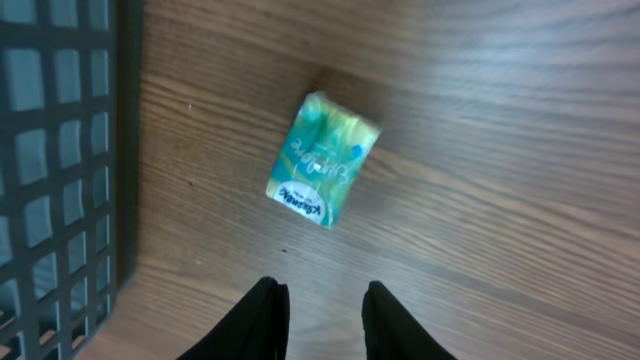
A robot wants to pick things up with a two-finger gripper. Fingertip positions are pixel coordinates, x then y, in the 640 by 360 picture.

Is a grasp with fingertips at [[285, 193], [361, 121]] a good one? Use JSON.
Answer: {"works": false, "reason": "finger_hits_object"}

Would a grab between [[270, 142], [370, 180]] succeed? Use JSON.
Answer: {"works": true}

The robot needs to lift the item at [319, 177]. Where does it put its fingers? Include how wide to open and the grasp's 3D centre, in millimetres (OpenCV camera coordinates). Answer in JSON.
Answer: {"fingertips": [[274, 132], [372, 177]], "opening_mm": 73, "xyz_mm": [1, -17, 219]}

